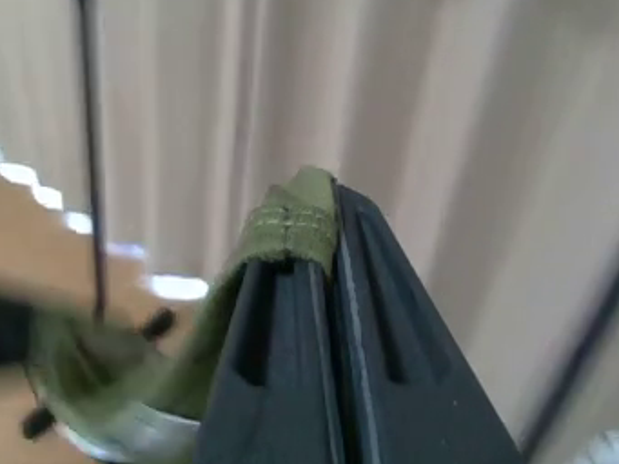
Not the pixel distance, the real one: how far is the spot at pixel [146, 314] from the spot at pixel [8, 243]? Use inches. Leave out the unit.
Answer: 14.9
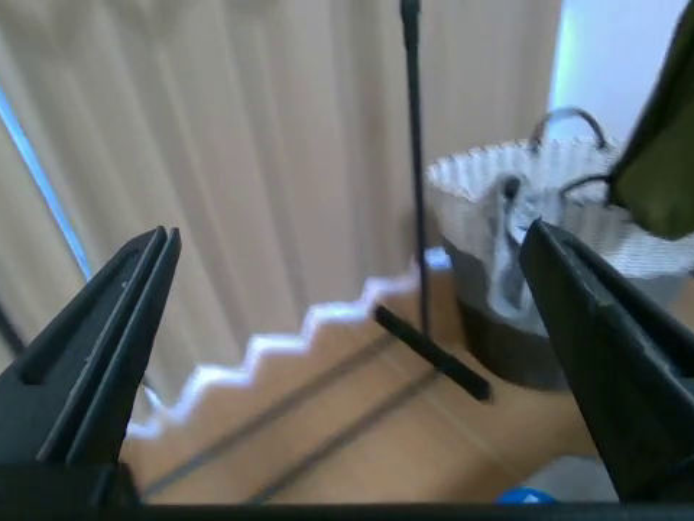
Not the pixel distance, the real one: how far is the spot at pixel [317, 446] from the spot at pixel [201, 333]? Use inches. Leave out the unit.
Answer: 14.6
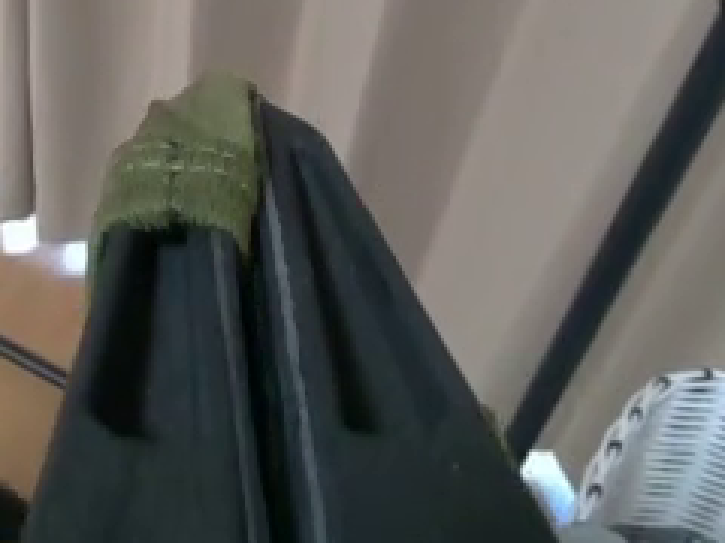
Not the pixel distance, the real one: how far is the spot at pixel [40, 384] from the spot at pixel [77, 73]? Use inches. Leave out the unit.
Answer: 13.6
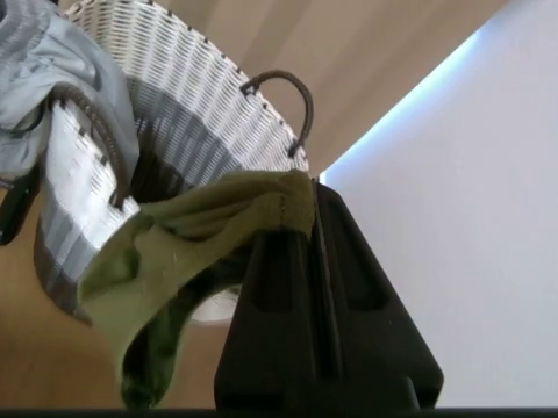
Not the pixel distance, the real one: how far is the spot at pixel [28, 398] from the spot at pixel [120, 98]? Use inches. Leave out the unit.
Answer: 20.1
